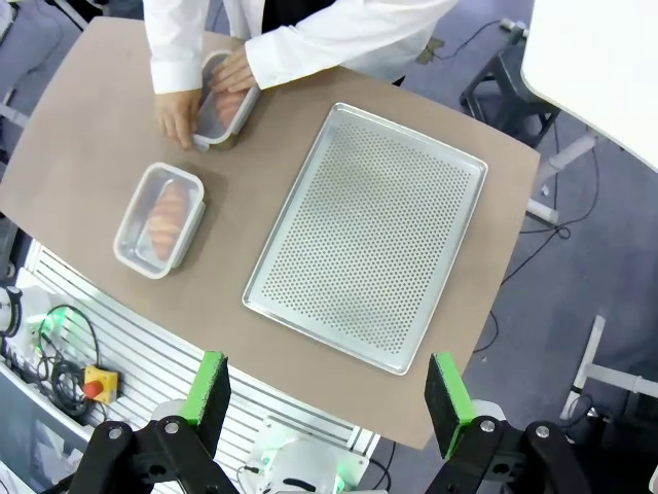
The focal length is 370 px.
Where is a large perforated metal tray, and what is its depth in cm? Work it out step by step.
Position in the image: (375, 232)
Opposite edges: (321, 342), (414, 131)
Size in pixels = √((414 - 321)² + (342 - 131)²) = 231 px
Physical size ≈ 40.9 cm
Depth = focal length × physical size / size in pixels = 370 × 40.9 / 231 = 65.5 cm
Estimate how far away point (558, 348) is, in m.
1.424
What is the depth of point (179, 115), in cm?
56.5
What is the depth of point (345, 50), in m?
0.528
